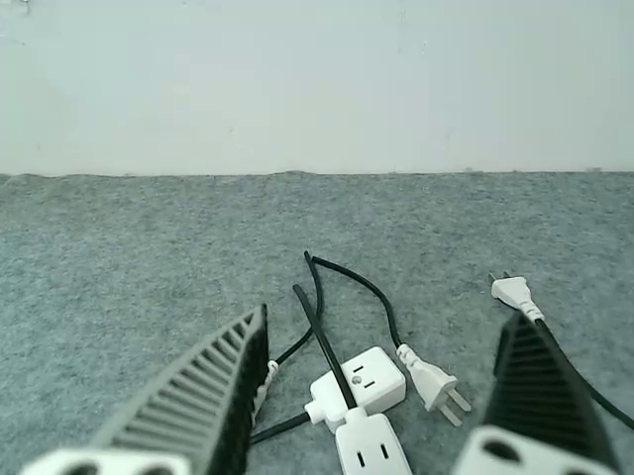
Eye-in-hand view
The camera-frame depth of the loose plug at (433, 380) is 249 millimetres.
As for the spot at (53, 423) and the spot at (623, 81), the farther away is the spot at (623, 81).
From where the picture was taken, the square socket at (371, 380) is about 247 millimetres away.
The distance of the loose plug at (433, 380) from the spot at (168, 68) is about 371 millimetres.
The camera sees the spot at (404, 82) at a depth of 423 millimetres.
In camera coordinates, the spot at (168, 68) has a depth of 436 millimetres.
